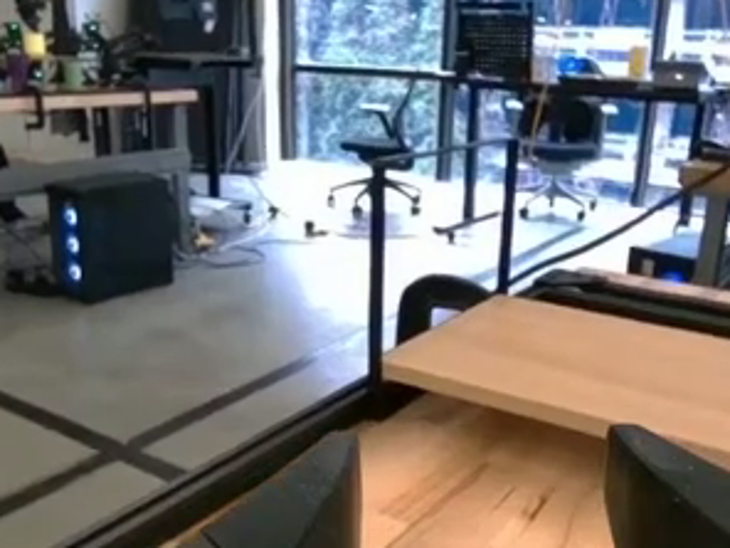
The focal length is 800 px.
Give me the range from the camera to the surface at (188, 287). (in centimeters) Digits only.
357.0
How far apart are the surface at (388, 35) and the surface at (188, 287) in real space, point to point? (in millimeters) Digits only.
2111
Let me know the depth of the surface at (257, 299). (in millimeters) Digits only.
3390
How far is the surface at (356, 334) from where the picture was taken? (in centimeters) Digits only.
300.2
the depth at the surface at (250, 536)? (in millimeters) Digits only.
73
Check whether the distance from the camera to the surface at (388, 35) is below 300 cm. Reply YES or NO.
NO.
